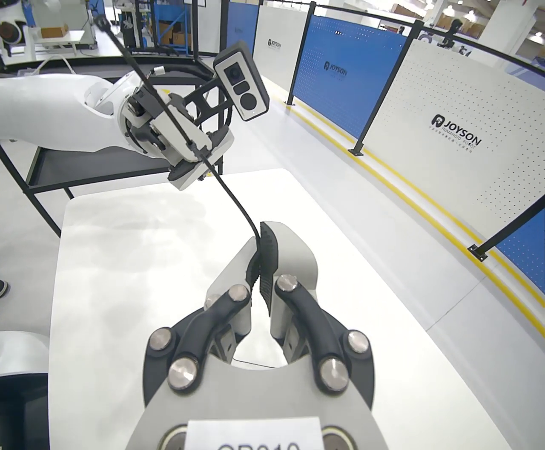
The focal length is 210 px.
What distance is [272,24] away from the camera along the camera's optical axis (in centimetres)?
253.1

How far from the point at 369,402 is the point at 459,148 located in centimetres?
193.7

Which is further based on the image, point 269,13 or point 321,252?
point 269,13

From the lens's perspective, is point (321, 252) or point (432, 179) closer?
point (321, 252)

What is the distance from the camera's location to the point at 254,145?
191.8 centimetres

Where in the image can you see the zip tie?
[231, 197]

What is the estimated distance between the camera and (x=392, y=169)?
1814 mm

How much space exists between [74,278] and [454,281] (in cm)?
189.1

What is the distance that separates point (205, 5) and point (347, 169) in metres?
2.858

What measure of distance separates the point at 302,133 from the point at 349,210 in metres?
1.168

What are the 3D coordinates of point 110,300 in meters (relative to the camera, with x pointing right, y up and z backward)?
(-0.238, -0.113, -0.326)

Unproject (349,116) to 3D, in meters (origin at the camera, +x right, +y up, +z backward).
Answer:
(0.875, 1.119, -2.003)

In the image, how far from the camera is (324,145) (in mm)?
2158

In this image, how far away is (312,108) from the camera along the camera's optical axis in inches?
93.23

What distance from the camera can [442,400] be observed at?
30.6cm

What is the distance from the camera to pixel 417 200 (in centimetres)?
167.1

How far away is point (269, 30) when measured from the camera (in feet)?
8.540

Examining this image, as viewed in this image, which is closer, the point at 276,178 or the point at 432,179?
the point at 276,178
